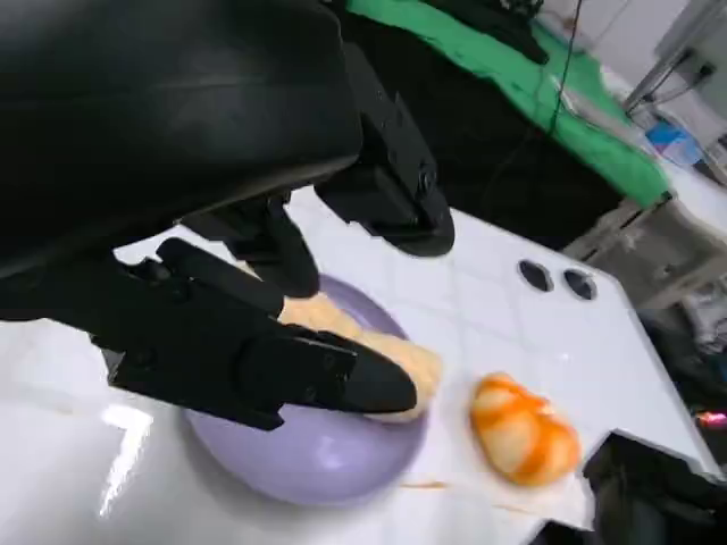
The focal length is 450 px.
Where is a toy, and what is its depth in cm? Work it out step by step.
Pixel: (523, 429)
Endpoints: (475, 388), (561, 478)
Size in pixels = sqrt((561 - 475)^2 + (478 - 388)^2) = 124 px
Actual size: about 10.1 cm
Depth = focal length * actual size / size in pixels = 450 * 10.1 / 124 = 36.7 cm
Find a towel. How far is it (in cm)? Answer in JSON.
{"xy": [418, 368], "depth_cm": 35.6}
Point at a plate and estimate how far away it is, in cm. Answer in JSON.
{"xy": [308, 455], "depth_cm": 31.6}
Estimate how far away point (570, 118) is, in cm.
86.0
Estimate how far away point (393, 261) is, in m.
0.510
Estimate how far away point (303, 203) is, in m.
0.515
